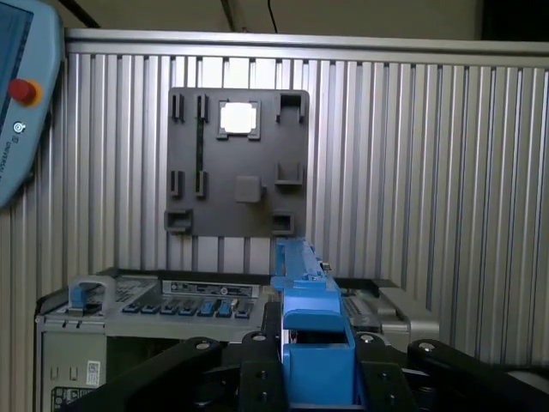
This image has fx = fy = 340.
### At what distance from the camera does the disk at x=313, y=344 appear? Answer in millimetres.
108

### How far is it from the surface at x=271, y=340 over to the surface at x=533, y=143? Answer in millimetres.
571

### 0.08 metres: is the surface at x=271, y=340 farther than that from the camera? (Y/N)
Y

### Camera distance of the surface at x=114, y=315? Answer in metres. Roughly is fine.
0.35

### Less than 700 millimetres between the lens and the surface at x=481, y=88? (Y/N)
Y

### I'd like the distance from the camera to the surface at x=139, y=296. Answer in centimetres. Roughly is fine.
41

